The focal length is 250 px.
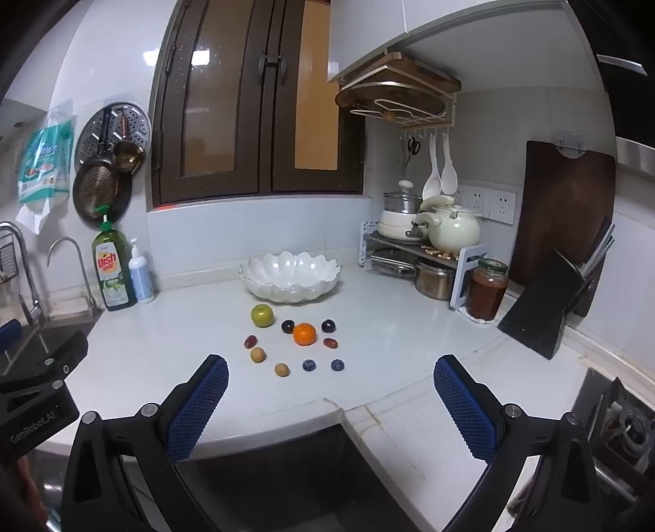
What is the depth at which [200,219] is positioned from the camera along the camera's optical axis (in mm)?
675

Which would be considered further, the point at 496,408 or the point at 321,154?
the point at 321,154

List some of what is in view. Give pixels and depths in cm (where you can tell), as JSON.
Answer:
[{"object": "green apple", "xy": [262, 315], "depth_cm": 51.3}, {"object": "sauce jar", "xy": [487, 289], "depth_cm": 53.2}, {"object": "pot rack", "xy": [426, 250], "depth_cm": 67.2}, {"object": "empty white scalloped bowl", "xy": [291, 276], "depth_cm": 78.6}, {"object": "knife block", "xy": [549, 307]}]

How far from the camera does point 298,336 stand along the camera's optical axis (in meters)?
0.47

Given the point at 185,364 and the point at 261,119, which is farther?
the point at 261,119

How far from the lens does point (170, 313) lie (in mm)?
550

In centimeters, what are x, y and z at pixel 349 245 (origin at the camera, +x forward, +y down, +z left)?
(93.6, -13.4, -6.9)

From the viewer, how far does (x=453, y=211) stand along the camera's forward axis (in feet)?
1.95

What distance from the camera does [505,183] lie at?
552 millimetres

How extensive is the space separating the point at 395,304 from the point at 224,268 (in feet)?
1.73

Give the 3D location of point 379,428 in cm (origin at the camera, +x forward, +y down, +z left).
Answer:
(29.8, 20.1, -6.6)

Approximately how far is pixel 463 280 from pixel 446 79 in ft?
1.77

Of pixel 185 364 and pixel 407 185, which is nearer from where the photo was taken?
pixel 185 364

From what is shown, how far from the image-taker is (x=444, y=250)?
2.127 feet

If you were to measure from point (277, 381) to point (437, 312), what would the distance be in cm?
43.9

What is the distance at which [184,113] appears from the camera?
576 millimetres

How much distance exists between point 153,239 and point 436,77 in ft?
3.01

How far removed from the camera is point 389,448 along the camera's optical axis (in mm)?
266
